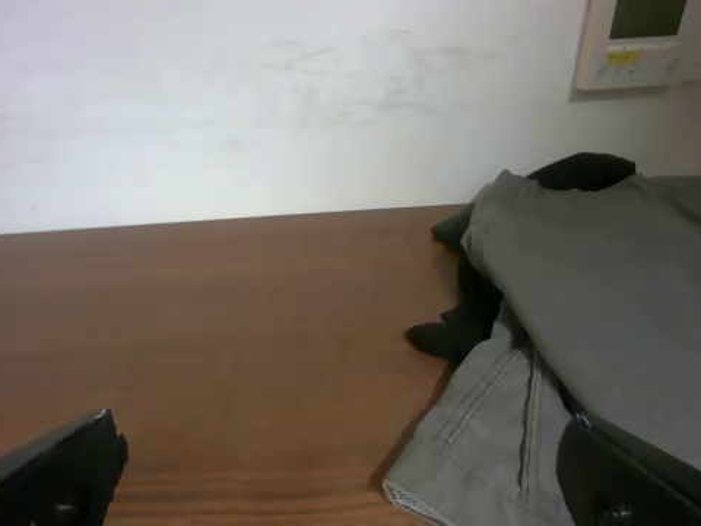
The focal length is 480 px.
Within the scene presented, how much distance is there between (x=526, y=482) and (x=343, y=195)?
42.8 centimetres

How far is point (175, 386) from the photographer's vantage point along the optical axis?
0.35 metres

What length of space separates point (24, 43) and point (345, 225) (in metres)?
0.41

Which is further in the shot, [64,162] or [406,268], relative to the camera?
[64,162]

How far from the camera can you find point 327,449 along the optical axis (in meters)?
0.30

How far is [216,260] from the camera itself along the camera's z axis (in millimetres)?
525

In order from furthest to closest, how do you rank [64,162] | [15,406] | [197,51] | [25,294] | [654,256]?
[64,162]
[197,51]
[25,294]
[654,256]
[15,406]

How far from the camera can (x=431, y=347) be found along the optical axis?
1.236 ft

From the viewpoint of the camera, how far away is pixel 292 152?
0.59 meters

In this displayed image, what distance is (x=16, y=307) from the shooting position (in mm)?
454

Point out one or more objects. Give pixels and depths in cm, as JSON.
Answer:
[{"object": "beige wall-mounted control panel", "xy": [643, 41], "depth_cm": 54.0}]

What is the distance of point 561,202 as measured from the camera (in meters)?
0.50

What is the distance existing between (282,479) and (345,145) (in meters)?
0.41

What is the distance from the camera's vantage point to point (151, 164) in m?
0.58

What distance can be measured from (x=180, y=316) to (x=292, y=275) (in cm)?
11.9

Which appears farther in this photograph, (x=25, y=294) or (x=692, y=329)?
(x=25, y=294)

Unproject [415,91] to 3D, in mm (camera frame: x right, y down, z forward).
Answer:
(77, -204, 564)

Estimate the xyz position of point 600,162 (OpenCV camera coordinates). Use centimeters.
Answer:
(31.6, -12.7, 60.3)
